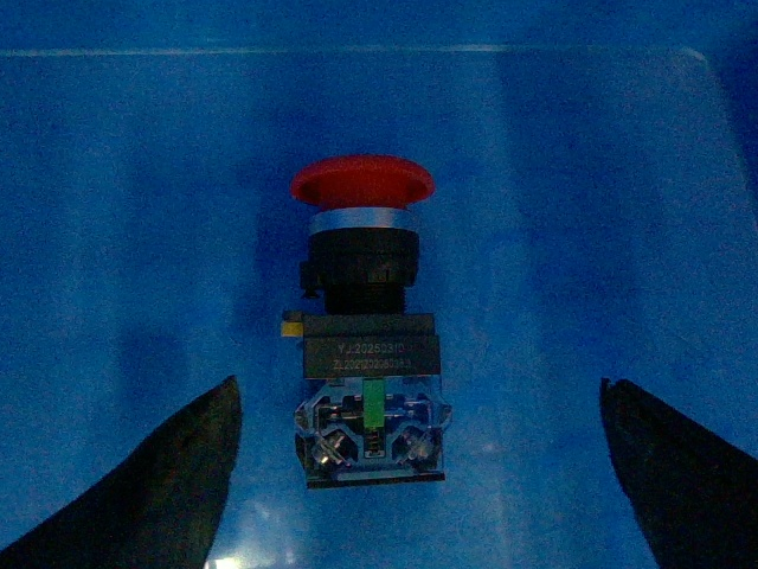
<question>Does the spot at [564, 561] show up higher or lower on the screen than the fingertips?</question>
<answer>Lower.</answer>
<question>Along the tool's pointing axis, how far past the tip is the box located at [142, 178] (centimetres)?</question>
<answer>7.3 centimetres.</answer>
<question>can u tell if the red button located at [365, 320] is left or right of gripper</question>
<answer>Left.</answer>
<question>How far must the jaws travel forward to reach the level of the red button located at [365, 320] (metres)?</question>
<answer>0.023 metres.</answer>
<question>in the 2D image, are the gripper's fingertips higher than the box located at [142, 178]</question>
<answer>No.</answer>
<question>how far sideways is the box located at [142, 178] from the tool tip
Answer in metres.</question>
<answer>0.085 metres left.</answer>
